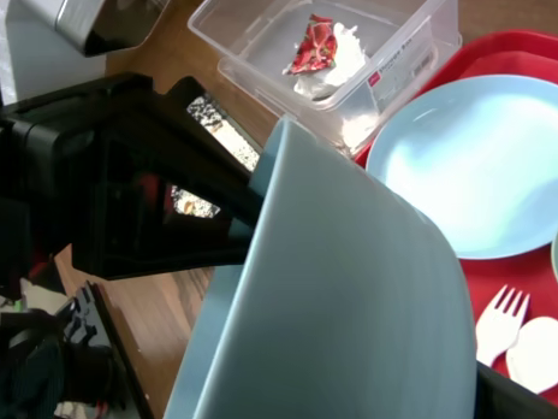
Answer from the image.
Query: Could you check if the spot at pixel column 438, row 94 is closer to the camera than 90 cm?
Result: yes
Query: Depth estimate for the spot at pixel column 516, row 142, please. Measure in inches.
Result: I'd estimate 14.7 in.
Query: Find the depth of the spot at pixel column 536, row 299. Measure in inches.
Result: Maybe 12.5 in.
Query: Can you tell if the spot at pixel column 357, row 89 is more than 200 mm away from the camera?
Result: yes
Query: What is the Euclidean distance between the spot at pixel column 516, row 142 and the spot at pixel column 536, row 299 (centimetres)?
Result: About 14.1 cm, straight-line.
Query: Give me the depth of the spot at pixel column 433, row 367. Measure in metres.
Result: I'd say 0.078 m.
